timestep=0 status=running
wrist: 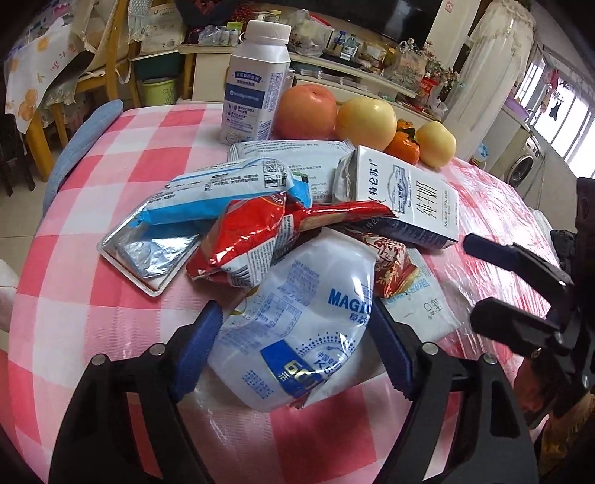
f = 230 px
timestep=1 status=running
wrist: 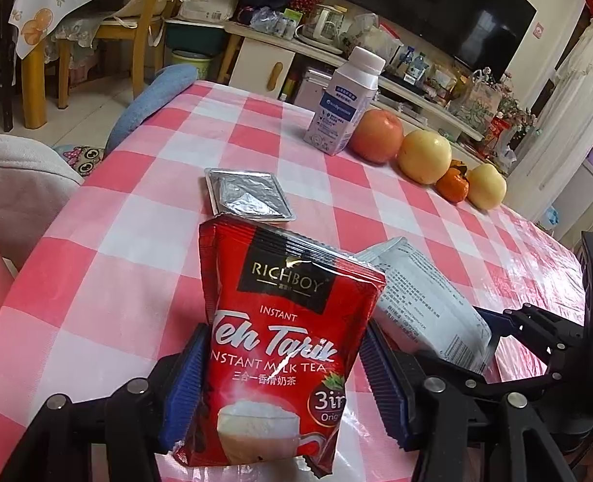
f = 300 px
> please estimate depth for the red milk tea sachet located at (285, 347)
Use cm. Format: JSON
{"value_cm": 9.8}
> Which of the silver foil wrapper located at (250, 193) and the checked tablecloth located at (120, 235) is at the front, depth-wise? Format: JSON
{"value": "checked tablecloth"}
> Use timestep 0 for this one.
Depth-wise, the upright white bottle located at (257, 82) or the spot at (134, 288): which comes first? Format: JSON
{"value": "spot at (134, 288)"}
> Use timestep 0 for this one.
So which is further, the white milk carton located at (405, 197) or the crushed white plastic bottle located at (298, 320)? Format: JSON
{"value": "white milk carton"}
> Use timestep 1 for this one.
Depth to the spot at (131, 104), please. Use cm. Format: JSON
{"value_cm": 27.4}
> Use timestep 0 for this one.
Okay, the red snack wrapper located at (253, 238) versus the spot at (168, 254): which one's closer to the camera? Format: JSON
{"value": "red snack wrapper located at (253, 238)"}
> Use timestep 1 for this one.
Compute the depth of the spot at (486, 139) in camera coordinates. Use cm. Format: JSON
{"value_cm": 142.6}
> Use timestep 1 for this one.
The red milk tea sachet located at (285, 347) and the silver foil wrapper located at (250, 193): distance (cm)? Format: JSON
{"value_cm": 15.0}
